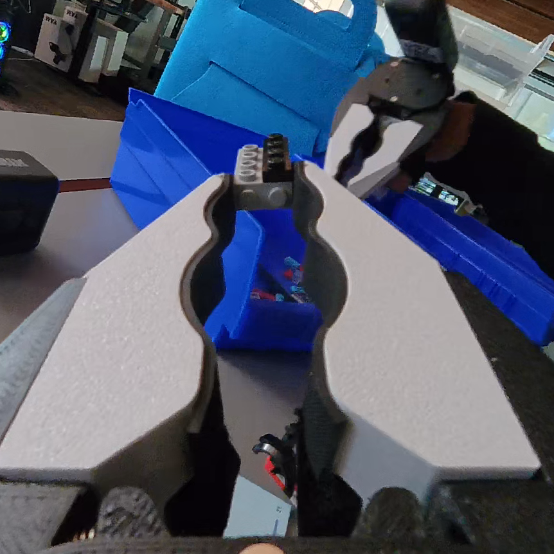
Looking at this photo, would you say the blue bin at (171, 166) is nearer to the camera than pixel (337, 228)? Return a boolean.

False

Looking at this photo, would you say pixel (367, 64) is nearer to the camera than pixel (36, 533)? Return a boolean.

False

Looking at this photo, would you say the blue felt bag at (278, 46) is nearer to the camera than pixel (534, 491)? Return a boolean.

False

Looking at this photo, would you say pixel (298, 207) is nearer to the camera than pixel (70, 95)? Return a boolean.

True

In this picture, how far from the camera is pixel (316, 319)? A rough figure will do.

38cm.

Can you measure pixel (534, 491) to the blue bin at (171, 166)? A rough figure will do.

40cm.

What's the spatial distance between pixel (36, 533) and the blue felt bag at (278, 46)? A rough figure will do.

70cm.

